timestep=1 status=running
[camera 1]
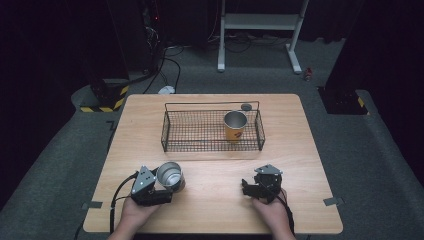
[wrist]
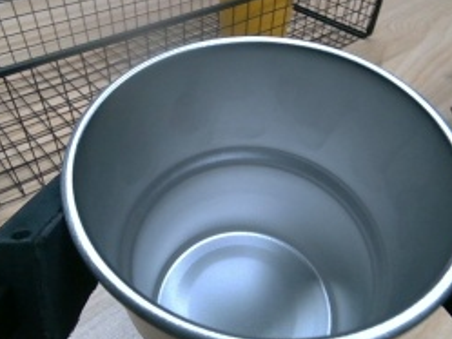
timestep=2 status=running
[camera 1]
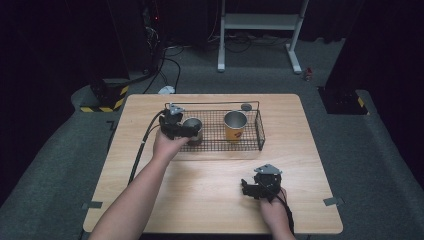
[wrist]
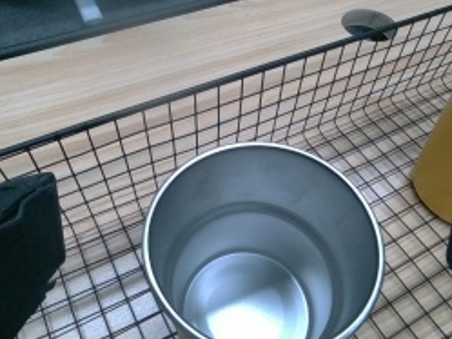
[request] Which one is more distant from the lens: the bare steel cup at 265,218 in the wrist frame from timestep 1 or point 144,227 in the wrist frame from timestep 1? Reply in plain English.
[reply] the bare steel cup at 265,218 in the wrist frame from timestep 1
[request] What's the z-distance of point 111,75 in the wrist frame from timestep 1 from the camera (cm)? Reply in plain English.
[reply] About 32.5 cm from the camera.
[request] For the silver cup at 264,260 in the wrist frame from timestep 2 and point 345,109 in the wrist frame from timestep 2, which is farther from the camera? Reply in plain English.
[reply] Point 345,109 in the wrist frame from timestep 2, I'd say.
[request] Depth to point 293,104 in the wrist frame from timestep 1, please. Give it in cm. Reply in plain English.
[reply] 9.6 cm or so.
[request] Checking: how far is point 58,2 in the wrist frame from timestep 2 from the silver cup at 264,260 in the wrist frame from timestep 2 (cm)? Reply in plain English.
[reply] 153.7 cm
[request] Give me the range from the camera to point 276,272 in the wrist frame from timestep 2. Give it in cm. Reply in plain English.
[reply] It's roughly 21.0 cm from the lens.
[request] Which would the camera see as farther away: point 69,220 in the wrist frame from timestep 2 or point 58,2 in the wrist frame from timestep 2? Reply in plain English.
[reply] My answer is point 58,2 in the wrist frame from timestep 2.
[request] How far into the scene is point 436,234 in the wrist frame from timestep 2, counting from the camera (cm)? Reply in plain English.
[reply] 22.9 cm, roughly.
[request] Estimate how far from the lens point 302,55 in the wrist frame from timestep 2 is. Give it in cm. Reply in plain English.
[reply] Roughly 20.5 cm.
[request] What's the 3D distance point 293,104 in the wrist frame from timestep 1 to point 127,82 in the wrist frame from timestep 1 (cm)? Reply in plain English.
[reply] They're about 4.0 cm apart.
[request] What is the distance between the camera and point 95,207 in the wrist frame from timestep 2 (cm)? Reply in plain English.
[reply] About 22.9 cm.
